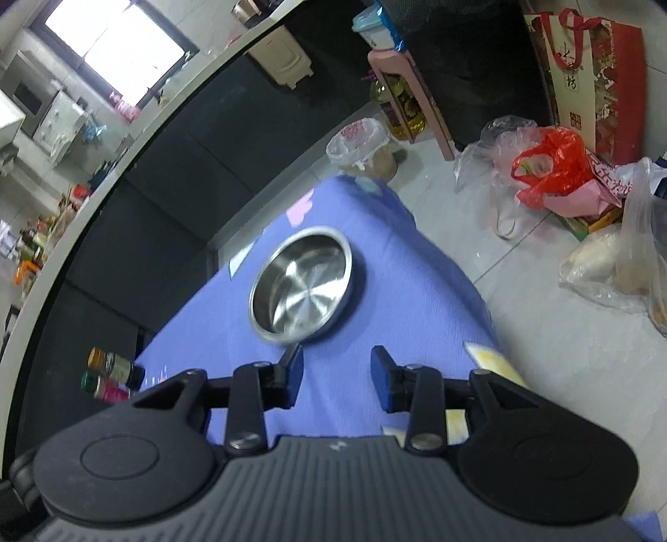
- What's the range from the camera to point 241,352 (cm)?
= 31.6
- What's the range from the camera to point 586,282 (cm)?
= 51.4
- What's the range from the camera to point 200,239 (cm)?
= 154.0
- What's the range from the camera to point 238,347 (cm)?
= 32.4
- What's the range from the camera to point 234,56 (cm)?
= 104.6
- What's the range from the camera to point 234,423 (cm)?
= 6.2
